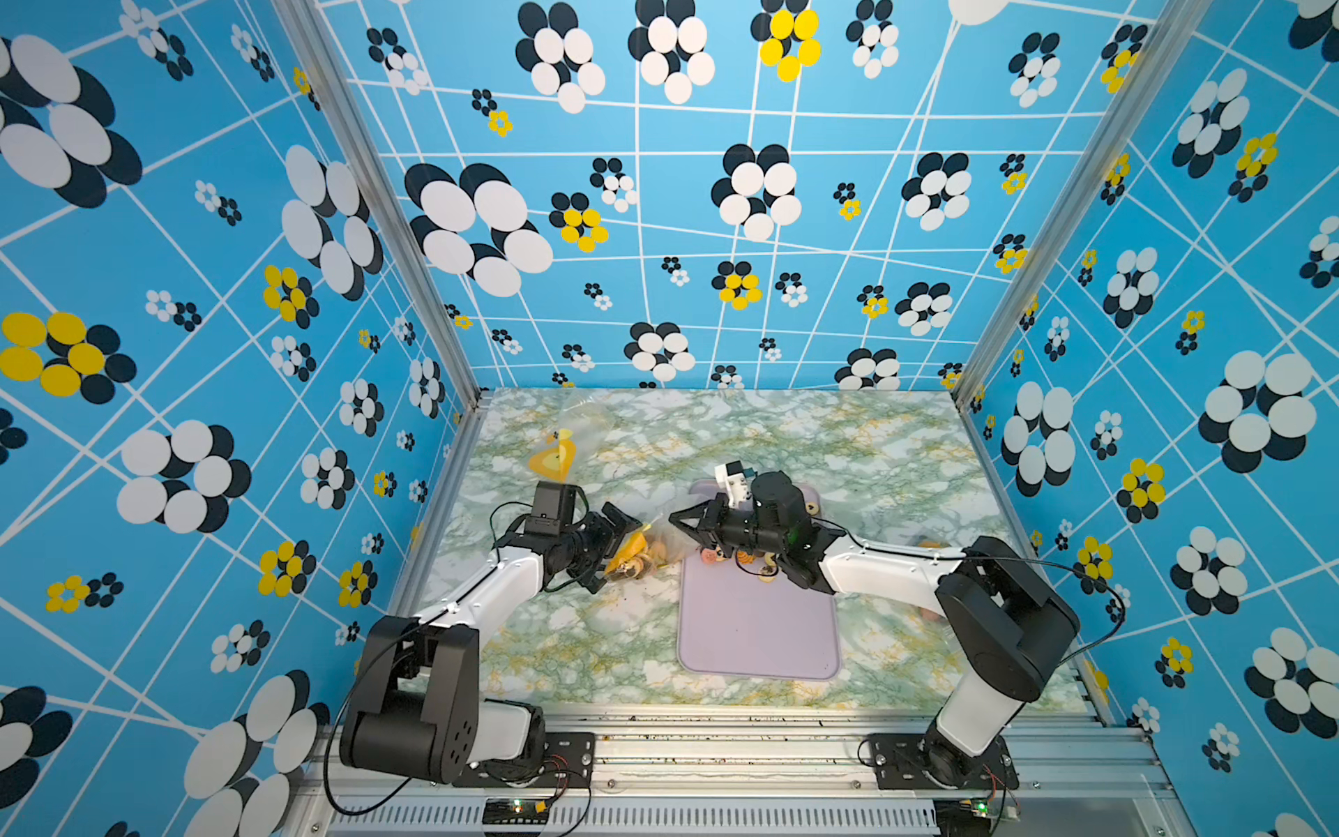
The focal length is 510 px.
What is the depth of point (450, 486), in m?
1.10
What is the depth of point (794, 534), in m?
0.70
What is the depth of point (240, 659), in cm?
63.9
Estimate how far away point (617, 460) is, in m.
1.11
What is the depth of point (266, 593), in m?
0.67
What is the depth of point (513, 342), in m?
1.16
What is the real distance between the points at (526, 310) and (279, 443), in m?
0.54
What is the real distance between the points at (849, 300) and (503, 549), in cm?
84.7
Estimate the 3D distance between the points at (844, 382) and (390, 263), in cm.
99.9
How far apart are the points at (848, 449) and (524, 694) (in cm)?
78.7
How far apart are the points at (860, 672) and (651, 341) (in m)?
0.77
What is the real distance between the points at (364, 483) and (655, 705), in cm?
61.2
